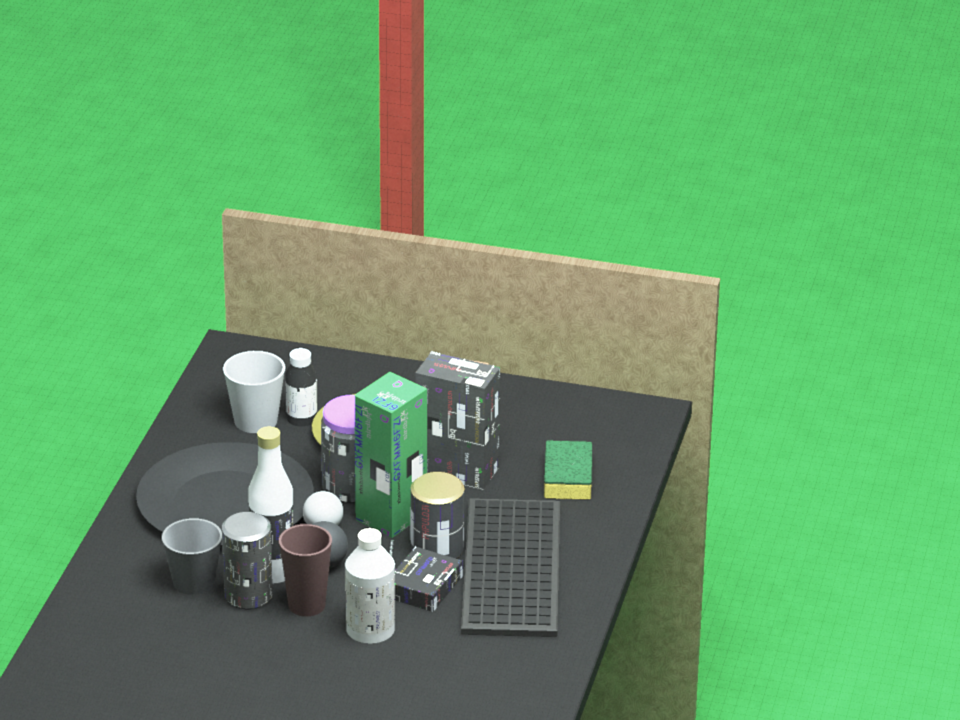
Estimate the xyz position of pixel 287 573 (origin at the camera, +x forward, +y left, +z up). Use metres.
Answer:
(4.682, 0.260, -0.288)

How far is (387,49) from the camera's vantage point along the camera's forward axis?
6648mm

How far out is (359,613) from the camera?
15.237ft

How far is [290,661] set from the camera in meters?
4.634

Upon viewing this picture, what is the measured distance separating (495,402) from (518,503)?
148 mm

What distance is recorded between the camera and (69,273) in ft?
23.031

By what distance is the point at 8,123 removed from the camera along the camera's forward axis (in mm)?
7533

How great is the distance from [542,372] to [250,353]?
1.648 ft

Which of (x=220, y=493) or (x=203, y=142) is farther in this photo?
(x=203, y=142)

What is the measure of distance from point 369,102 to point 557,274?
8.045ft

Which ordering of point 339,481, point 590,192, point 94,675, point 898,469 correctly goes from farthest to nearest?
point 590,192 > point 898,469 > point 339,481 > point 94,675

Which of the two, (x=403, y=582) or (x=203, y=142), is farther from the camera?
(x=203, y=142)

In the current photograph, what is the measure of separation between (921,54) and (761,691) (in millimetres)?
2357

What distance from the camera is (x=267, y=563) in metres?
4.701

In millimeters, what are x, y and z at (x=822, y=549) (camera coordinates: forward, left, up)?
(6256, -618, -342)

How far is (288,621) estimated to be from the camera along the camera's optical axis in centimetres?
470.7

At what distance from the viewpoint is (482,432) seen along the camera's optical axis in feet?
16.124
